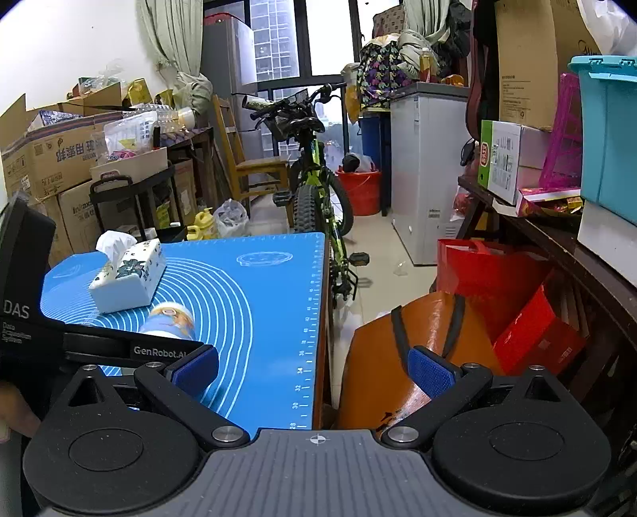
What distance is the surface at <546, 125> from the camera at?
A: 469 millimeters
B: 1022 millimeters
A

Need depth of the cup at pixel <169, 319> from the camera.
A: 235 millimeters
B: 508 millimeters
A

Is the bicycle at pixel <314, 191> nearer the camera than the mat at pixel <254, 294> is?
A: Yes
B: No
B

